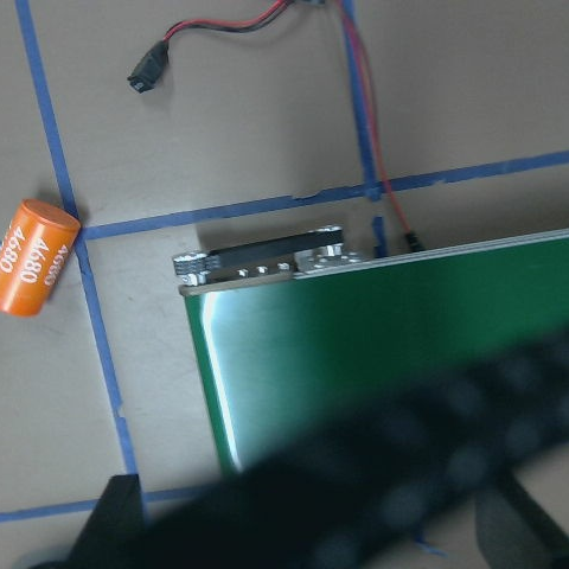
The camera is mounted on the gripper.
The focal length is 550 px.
> left or right of the gripper, the smooth orange cylinder?
Left
> find the forward offset of the smooth orange cylinder from the fingertips along the gripper's axis
[metres]
0.255 m
> vertical gripper-frame offset to the smooth orange cylinder (metres)?
Up by 0.057 m
